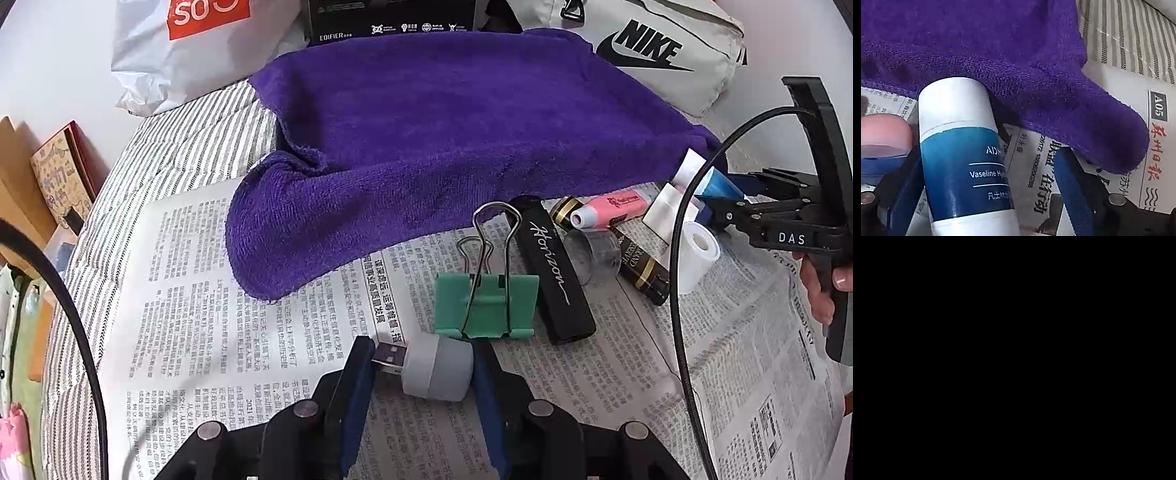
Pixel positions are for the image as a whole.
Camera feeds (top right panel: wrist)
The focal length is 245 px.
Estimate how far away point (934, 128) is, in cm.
9.8
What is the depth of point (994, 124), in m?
0.11
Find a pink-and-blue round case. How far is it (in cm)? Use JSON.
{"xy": [880, 139], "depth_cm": 11.0}
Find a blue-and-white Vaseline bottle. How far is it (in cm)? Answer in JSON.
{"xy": [965, 163], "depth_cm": 8.9}
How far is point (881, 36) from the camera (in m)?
0.17
